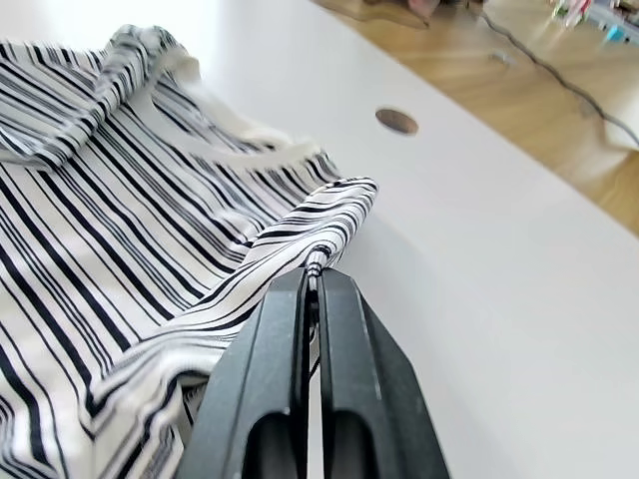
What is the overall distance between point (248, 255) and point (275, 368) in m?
0.091

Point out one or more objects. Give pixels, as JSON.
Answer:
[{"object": "wooden floor", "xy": [559, 100]}]

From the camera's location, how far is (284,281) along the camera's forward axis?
0.088 m

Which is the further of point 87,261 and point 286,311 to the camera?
point 87,261

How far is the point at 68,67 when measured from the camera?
0.754 feet

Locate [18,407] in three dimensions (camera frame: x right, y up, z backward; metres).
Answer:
(-0.107, -0.054, -0.106)

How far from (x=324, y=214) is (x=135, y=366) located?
105 mm

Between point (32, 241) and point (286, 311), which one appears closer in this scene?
point (286, 311)

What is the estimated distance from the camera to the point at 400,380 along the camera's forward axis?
60mm

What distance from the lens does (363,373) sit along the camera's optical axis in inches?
2.38

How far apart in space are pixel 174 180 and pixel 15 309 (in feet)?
0.351

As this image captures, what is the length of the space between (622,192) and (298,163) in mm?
433

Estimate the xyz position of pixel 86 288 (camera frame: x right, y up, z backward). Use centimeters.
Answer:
(-11.3, -1.5, -14.8)

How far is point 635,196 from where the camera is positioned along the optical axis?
15.22 inches

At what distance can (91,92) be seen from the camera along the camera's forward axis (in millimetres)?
223

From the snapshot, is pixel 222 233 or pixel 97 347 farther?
pixel 222 233

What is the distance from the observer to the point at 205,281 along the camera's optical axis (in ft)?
0.517

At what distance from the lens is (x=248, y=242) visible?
175mm
